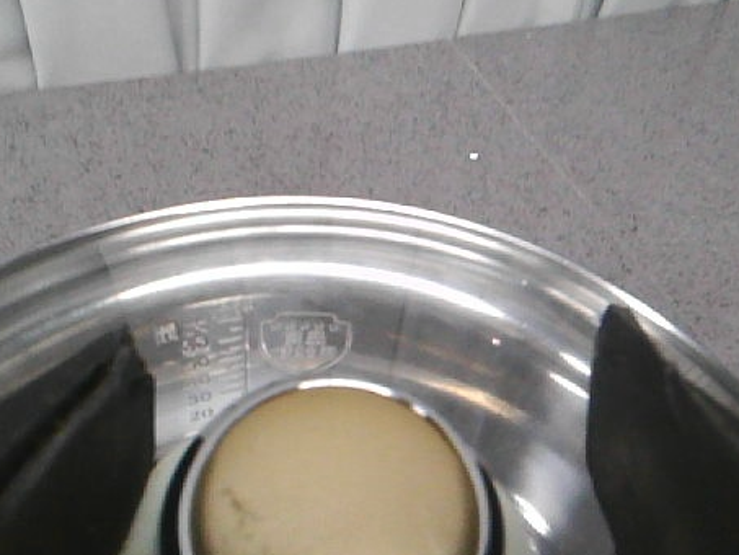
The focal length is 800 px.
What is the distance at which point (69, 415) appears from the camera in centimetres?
9.1

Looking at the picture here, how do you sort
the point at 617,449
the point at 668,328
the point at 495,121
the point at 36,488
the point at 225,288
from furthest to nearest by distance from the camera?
the point at 495,121 > the point at 225,288 > the point at 668,328 > the point at 617,449 > the point at 36,488

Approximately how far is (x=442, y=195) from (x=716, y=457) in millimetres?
366

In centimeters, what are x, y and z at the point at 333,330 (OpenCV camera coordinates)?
(-1.0, 1.5, 23.1)

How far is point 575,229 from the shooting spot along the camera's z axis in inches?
17.30

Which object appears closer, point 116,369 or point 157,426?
point 116,369

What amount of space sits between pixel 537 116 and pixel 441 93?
0.211ft

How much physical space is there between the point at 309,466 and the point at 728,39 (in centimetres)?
61.1

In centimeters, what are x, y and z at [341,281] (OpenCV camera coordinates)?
(-0.8, 0.1, 22.5)

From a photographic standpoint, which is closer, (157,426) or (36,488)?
(36,488)

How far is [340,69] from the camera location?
52.3 cm

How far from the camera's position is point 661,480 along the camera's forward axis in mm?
97

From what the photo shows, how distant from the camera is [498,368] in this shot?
0.222m

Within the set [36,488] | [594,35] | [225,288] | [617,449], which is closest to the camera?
[36,488]

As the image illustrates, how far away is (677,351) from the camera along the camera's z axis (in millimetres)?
188

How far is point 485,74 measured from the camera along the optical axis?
0.539 meters

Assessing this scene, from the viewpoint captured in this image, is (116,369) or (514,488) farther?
(514,488)

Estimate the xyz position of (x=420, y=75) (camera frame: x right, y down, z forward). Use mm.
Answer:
(34, -135, 529)

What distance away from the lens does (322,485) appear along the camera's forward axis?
108mm

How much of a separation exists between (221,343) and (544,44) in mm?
429

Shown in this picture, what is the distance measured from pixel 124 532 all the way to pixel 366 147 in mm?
378

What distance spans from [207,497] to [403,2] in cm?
47.5

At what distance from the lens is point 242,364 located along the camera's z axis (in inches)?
9.08
